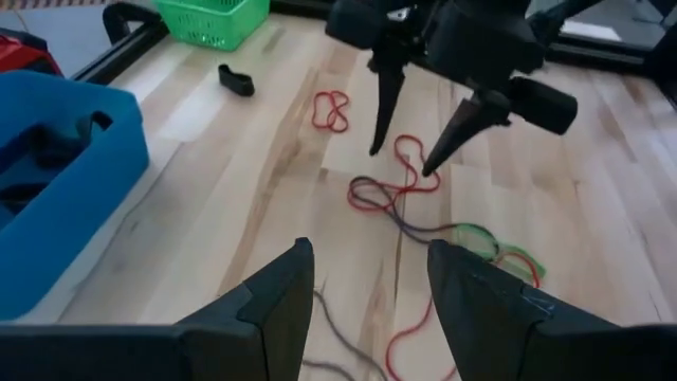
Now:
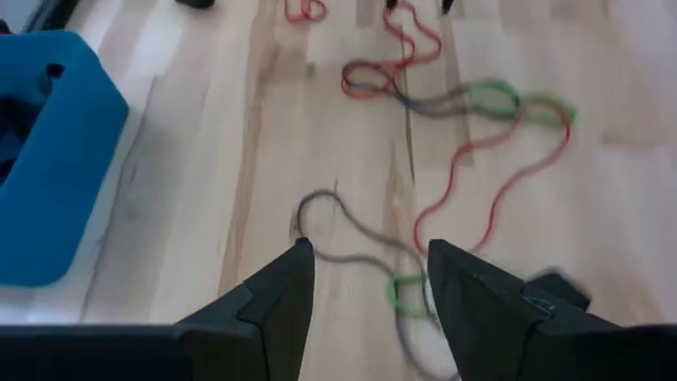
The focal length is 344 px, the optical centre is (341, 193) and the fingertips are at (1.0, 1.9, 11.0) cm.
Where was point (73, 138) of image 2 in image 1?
[95, 181]
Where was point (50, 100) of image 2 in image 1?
[92, 143]
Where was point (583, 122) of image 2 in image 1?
[550, 281]
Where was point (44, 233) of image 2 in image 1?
[30, 267]
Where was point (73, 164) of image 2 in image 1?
[84, 205]
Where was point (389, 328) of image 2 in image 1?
out of view
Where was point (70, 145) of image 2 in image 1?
[89, 187]
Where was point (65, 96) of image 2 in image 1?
[106, 144]
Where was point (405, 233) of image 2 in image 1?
[378, 351]
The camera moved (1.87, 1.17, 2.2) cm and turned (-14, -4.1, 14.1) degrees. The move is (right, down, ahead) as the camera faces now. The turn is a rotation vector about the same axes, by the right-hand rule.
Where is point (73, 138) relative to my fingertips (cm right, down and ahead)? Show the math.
In image 1: (95, 181)
Lens distortion: small
With the camera's turn undone = (95, 181) rotated by (14, 4.1, -14.1) degrees = (121, 155)
Parallax in x = 121 − 73 = 48 px
Pixels from centre = 121 − 341 = -220 px
Depth = (focal length × move right − pixels from centre × move ahead) / parallax = (344 × 1.87 − (-220) × 2.2) / 48 = (643.28 − (-484)) / 48 = 1127.28 / 48 = 23.5 cm
Right of the camera ≈ -18.6 cm
Down from the camera ≈ -3.9 cm
From the fingertips = (right, down, depth) − fingertips = (-18.6, -3.9, 23.5) − (1.0, 1.9, 11.0) = (-19.6, -5.8, 12.5) cm
If I closed now, would that point be between the fingertips? no
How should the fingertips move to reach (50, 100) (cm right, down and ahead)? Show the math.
In image 1: (92, 143)
Lens distortion: small
With the camera's turn undone = (92, 143) rotated by (14, 4.1, -14.1) degrees = (103, 119)
Parallax in x = 103 − 50 = 53 px
Pixels from centre = 103 − 341 = -238 px
Depth = (focal length × move right − pixels from centre × move ahead) / parallax = (344 × 1.87 − (-238) × 2.2) / 53 = (643.28 − (-523.6)) / 53 = 1166.88 / 53 = 22.0 cm
Right of the camera ≈ -18.9 cm
Down from the camera ≈ -6.1 cm
From the fingertips = (right, down, depth) − fingertips = (-18.9, -6.1, 22.0) − (1.0, 1.9, 11.0) = (-19.9, -8.0, 11.0) cm
If I closed now, would that point be between the fingertips? no
